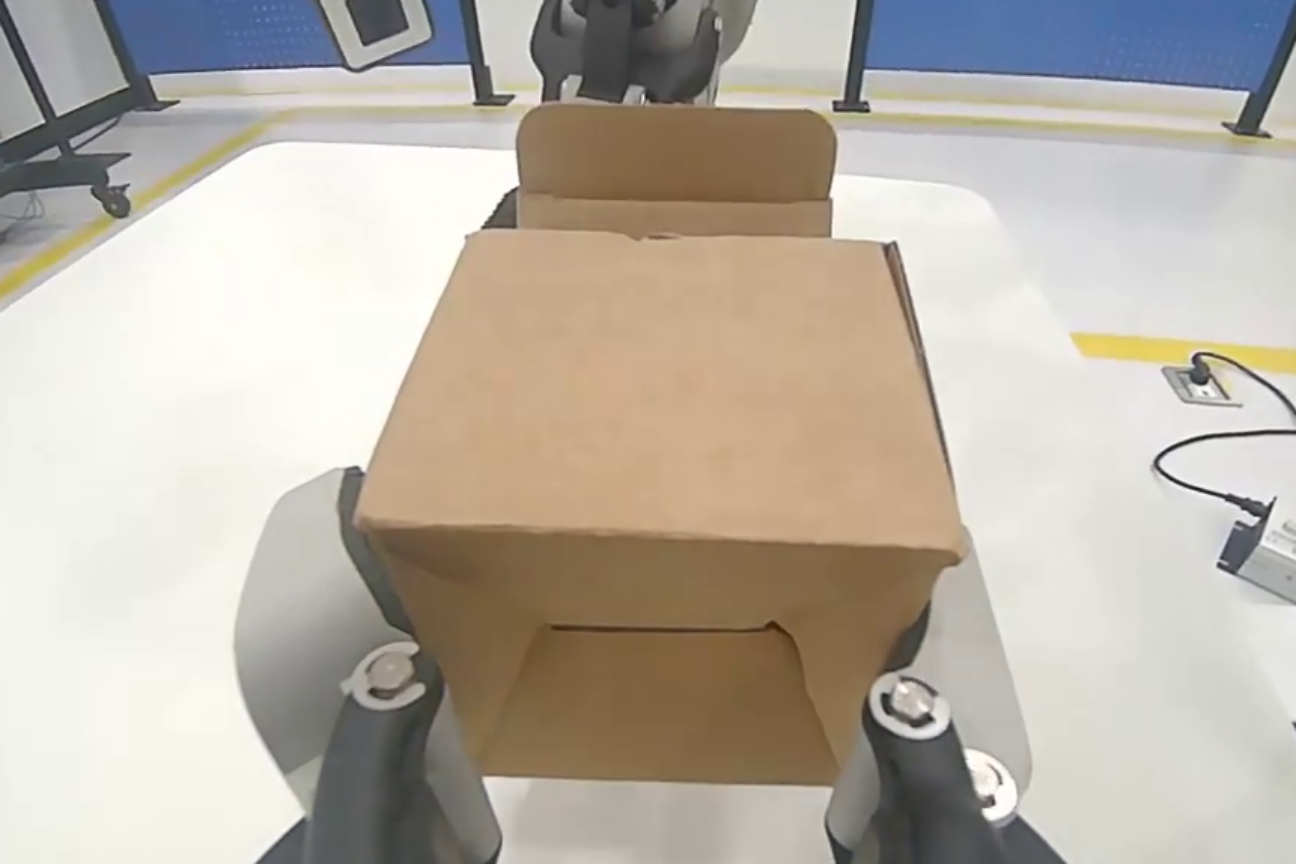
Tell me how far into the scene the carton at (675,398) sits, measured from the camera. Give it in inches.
about 4.1 inches
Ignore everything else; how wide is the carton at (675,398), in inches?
about 3.1 inches
